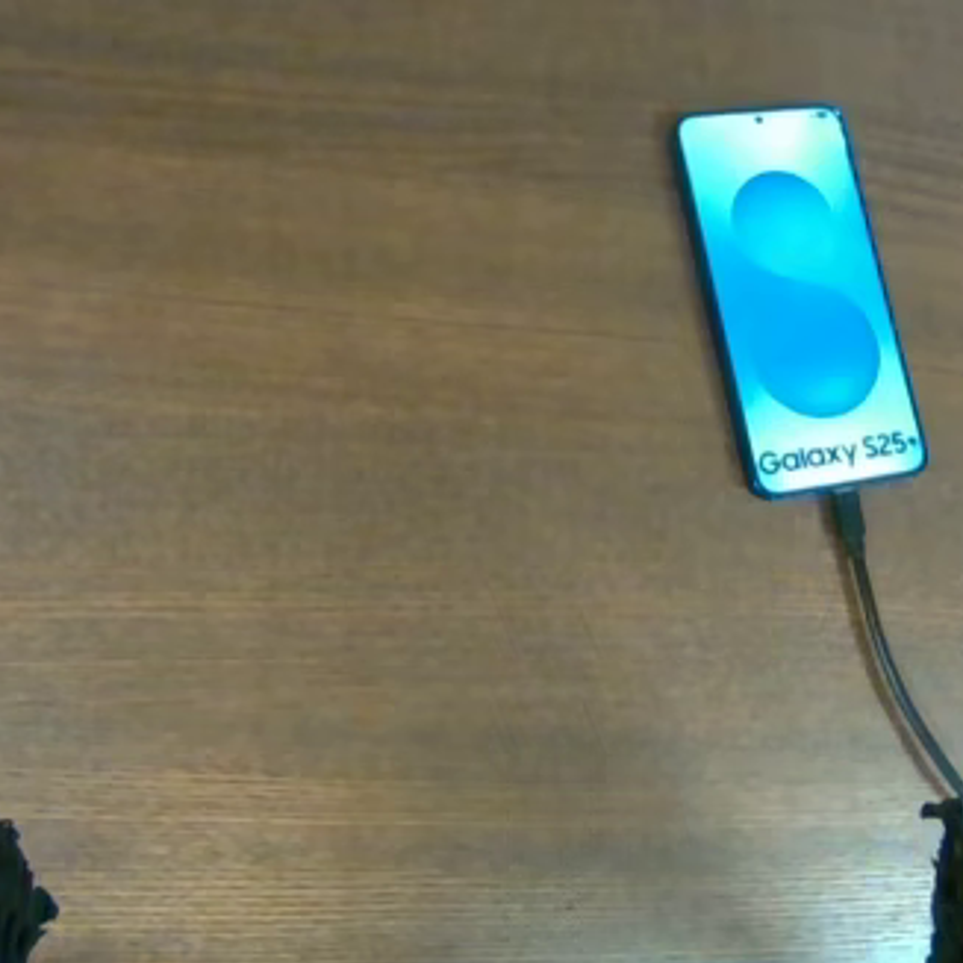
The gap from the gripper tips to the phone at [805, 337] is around 12.7 inches.
